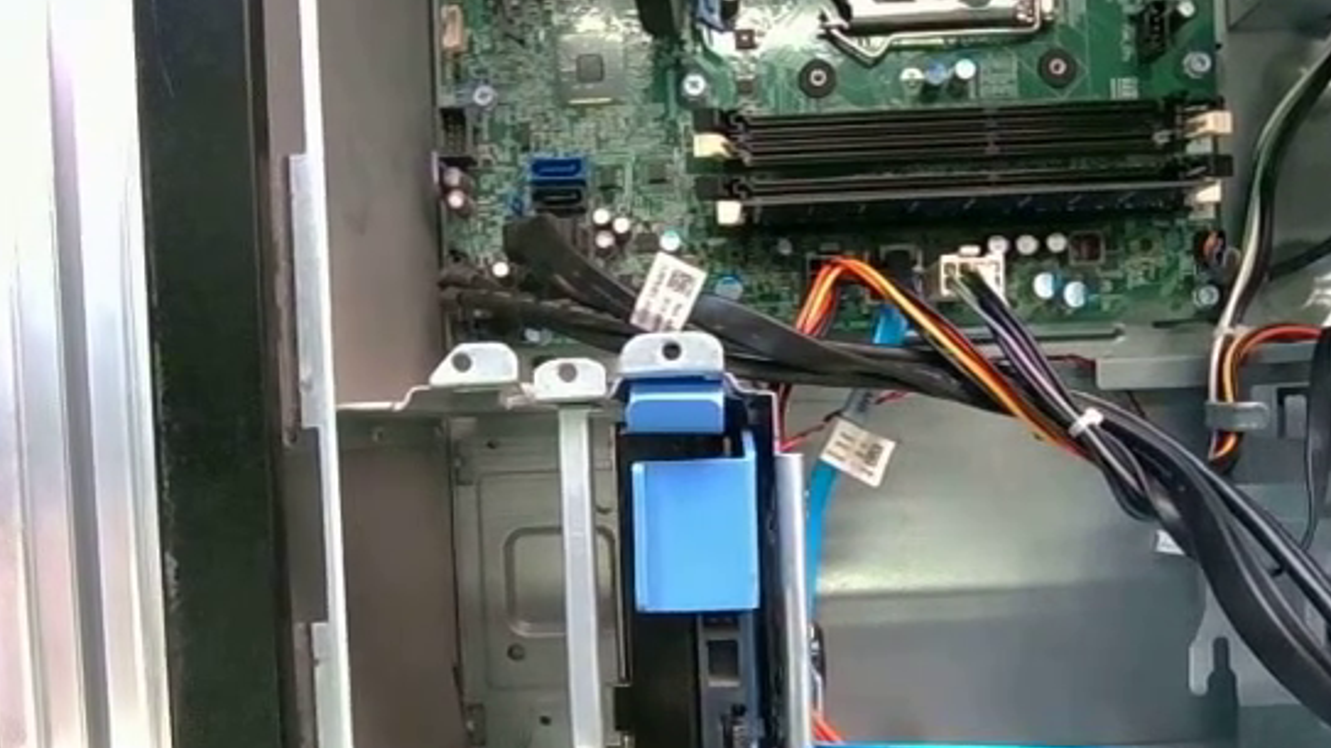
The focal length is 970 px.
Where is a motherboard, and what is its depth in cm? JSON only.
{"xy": [756, 62], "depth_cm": 30.5}
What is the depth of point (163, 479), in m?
0.152
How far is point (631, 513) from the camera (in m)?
0.169
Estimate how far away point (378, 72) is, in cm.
25.0
